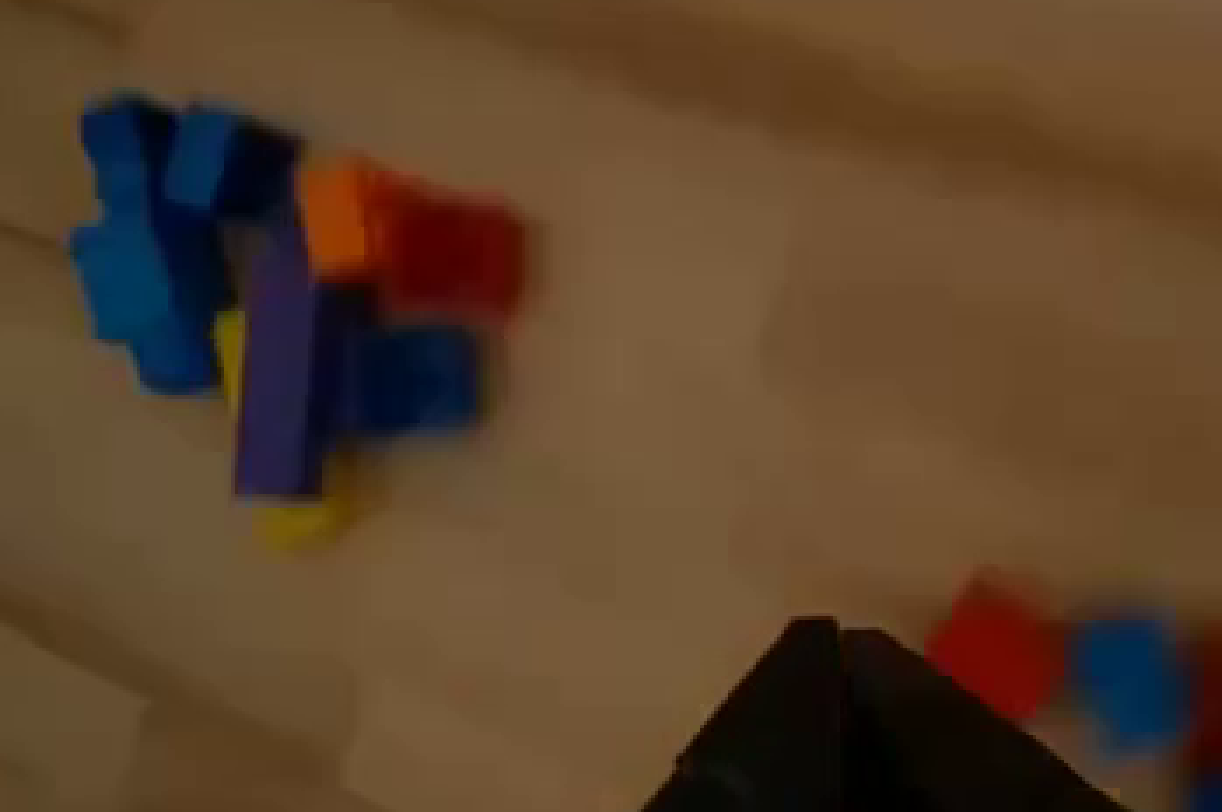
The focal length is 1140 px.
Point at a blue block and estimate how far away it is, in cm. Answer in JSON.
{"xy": [1129, 670], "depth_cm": 28.6}
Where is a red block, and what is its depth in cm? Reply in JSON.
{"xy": [996, 642], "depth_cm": 29.7}
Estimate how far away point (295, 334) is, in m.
0.34
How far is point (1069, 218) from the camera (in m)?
0.31
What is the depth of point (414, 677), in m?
0.37
